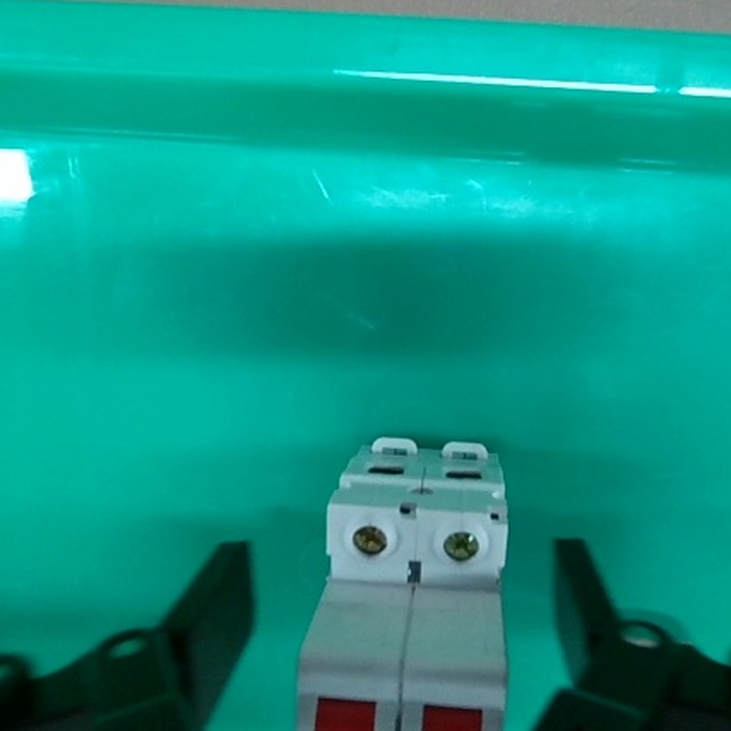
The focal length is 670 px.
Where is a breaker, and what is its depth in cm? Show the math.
Pixel: (413, 594)
Endpoints: (326, 583), (500, 583)
Span in pixels = 500 − 326 = 174 px
Physical span ≈ 3.5 cm
Depth = focal length × physical span ÷ span in pixels = 670 × 3.5 ÷ 174 = 13.5 cm
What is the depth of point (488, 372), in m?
0.17
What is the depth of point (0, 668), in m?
0.10
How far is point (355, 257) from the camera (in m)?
0.17
